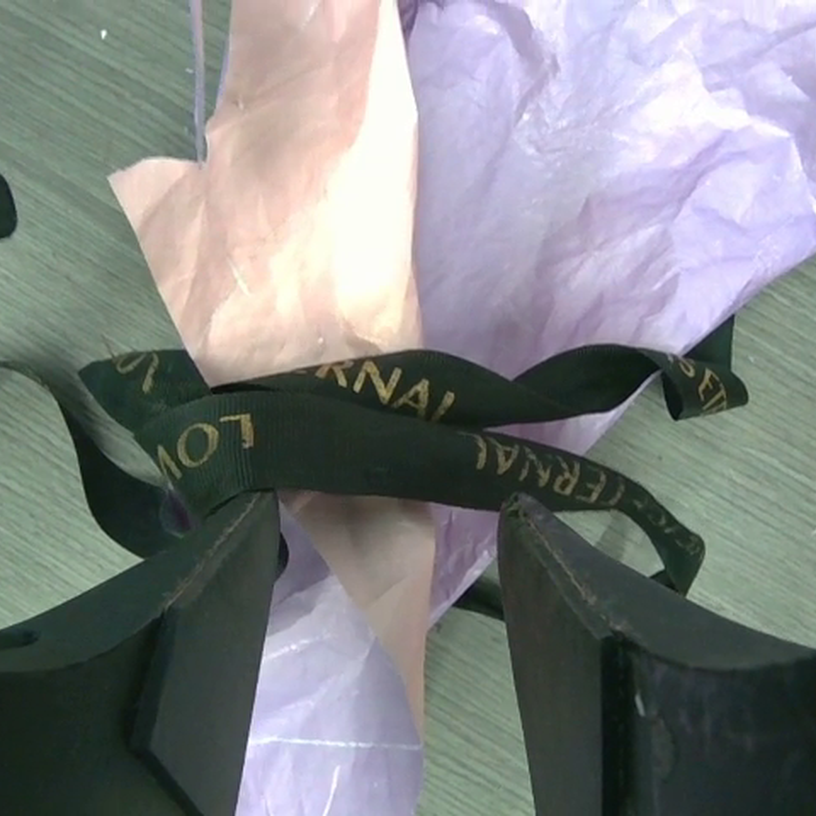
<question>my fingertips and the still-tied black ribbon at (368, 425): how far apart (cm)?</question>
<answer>Approximately 2 centimeters</answer>
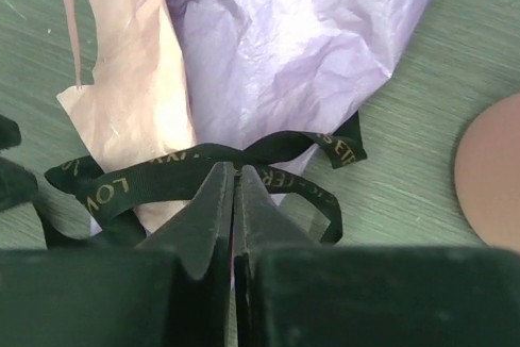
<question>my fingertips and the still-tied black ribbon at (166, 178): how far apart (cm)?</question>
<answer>Approximately 9 centimeters</answer>
